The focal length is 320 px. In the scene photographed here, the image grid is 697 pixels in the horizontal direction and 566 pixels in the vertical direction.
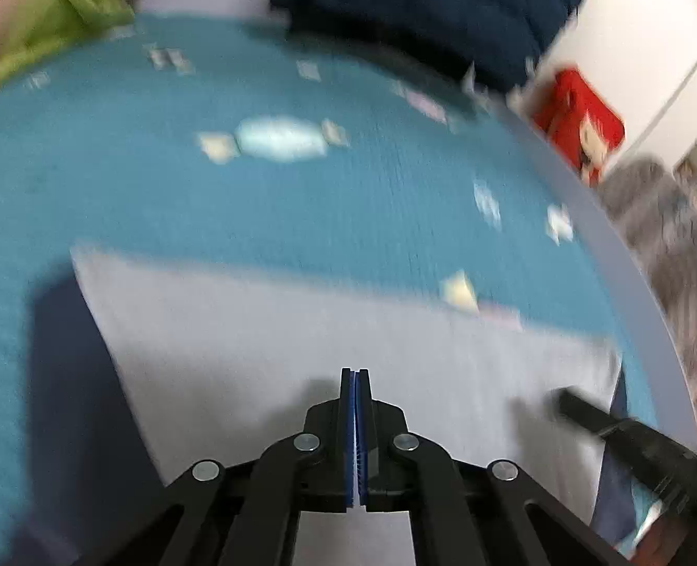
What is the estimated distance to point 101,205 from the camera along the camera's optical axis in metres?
0.192

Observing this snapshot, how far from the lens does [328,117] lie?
400 mm

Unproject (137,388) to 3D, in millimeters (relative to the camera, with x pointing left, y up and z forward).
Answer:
(98, -48, 119)

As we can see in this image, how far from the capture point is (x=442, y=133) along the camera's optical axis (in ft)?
1.768

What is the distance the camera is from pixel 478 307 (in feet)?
0.917

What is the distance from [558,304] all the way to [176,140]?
0.477 m

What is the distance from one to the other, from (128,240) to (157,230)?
0.078 feet

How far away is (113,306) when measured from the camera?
13.3 cm

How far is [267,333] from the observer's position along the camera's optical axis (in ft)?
0.531

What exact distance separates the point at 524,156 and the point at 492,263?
1.845 ft

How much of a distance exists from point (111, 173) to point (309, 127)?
0.239 metres

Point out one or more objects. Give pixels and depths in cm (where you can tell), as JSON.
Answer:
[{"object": "light grey garment", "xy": [298, 338], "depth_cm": 16.6}, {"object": "teal bedspread", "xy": [194, 213], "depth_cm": 22.2}, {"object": "dark navy quilted jacket", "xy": [429, 10]}, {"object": "red box", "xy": [580, 118], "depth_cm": 80.2}]

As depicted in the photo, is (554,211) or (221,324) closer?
(221,324)

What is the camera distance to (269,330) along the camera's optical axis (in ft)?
0.537

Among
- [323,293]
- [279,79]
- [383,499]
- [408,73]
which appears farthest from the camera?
[408,73]

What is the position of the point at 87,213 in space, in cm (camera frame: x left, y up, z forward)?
(20.2, 5.7, 18.3)

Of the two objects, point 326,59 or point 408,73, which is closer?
point 326,59

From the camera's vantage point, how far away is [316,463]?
7.1cm
